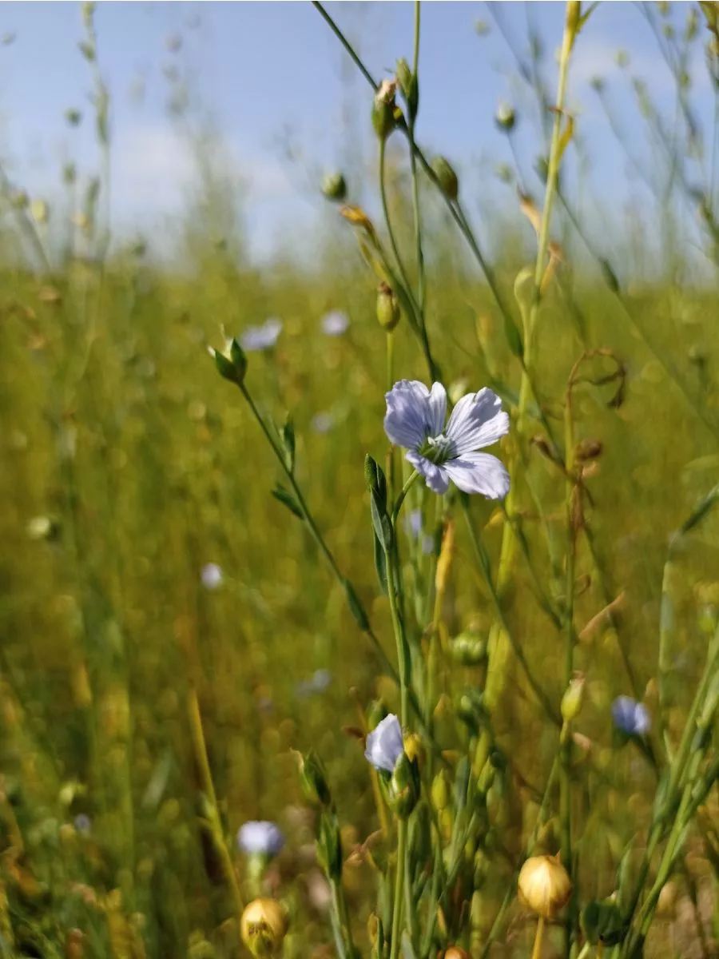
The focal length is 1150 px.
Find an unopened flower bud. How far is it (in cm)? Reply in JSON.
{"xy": [330, 845], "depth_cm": 16.3}
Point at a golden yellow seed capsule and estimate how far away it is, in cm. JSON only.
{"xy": [543, 885], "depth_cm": 16.1}
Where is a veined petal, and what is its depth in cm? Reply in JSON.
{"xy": [407, 413], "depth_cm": 16.1}
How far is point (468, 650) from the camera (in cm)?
19.9
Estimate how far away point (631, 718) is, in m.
0.202
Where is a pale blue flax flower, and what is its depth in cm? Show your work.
Pixel: (450, 440)
Opposite edges: (389, 391), (508, 481)
Apparent size = sqrt((508 - 389)^2 + (481 - 391)^2) = 149 px
Physical size: about 2.1 cm
Distance from the camera = focal length * physical size / apparent size = 1150 * 2.1 / 149 = 16.2 cm
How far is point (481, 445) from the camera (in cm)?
16.8
